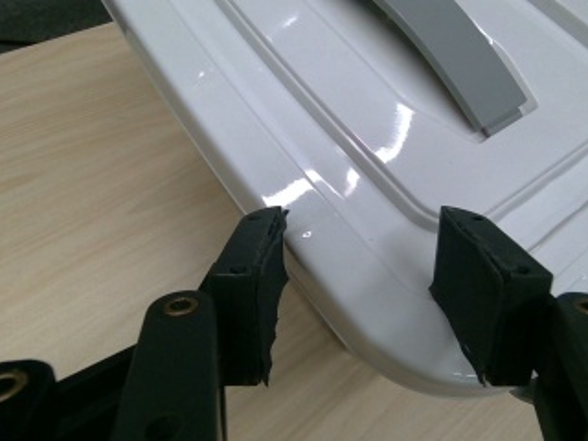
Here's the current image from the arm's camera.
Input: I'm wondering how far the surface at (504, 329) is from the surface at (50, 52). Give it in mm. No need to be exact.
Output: 359 mm
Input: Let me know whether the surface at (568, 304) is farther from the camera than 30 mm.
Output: yep
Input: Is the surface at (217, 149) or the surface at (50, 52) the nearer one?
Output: the surface at (217, 149)
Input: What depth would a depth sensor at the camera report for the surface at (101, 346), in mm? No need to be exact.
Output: 216 mm
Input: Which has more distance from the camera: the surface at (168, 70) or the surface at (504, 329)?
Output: the surface at (168, 70)
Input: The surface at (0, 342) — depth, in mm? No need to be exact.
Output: 215 mm
